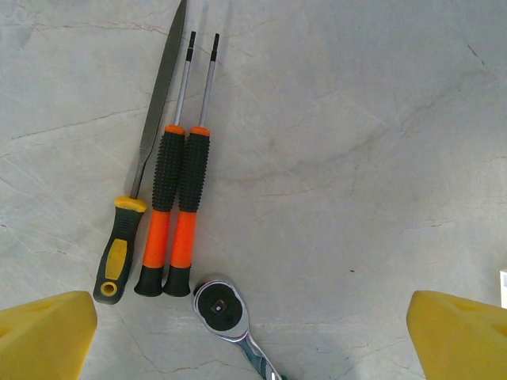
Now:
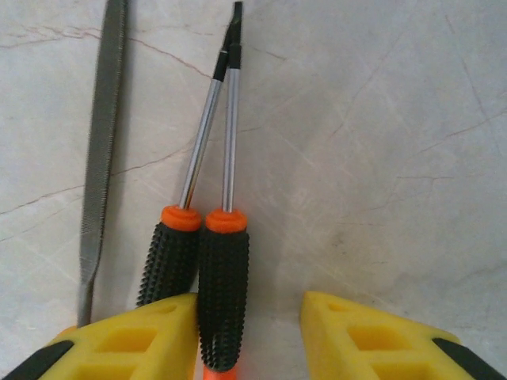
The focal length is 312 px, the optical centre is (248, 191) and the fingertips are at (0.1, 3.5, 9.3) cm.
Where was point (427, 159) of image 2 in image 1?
[309, 106]
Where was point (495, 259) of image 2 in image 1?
[336, 153]
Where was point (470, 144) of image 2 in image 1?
[325, 100]
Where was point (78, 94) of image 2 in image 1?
[144, 59]
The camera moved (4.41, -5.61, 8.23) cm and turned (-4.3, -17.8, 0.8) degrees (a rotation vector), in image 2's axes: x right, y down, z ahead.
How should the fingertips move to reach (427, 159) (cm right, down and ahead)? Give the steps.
Same point in image 1: (309, 106)
Lens distortion: small
Without the rotation = (309, 106) rotated by (4.3, 17.8, -0.8) degrees = (422, 66)
Disparity in y = 66 - 159 = -93 px
Pixels from centre = 66 - 191 = -125 px
Depth = (focal length * move down - pixels from centre * move ahead) / disparity = (312 * (-5.61) - (-125) * 8.23) / (-93) = (-1750.32 - (-1028.75)) / (-93) = -721.57 / (-93) = 7.8 cm
Right of the camera = (x - centre x) * depth / focal length = (427 - 248) * 7.8 / 312 = 4.5 cm
Down from the camera = (y - centre y) * depth / focal length = (159 - 191) * 7.8 / 312 = -0.8 cm
From the fingertips = (right, down, depth) - fingertips = (4.5, -0.8, 7.8) - (0.1, 3.5, 9.3) = (4.4, -4.3, -1.5) cm
Between the fingers? no
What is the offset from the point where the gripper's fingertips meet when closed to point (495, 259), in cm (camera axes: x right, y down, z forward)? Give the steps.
Same point in image 1: (336, 153)
Lens distortion: small
Without the rotation = (336, 153) rotated by (4.3, 17.8, -0.8) degrees = (456, 119)
Disparity in y = 119 - 259 = -140 px
Pixels from centre = 119 - 191 = -72 px
Depth = (focal length * move down - pixels from centre * move ahead) / disparity = (312 * (-5.61) - (-72) * 8.23) / (-140) = (-1750.32 - (-592.56)) / (-140) = -1157.76 / (-140) = 8.3 cm
Right of the camera = (x - centre x) * depth / focal length = (495 - 248) * 8.3 / 312 = 6.6 cm
Down from the camera = (y - centre y) * depth / focal length = (259 - 191) * 8.3 / 312 = 1.8 cm
From the fingertips = (right, down, depth) - fingertips = (6.6, 1.8, 8.3) - (0.1, 3.5, 9.3) = (6.5, -1.7, -1.0) cm
Between the fingers? no
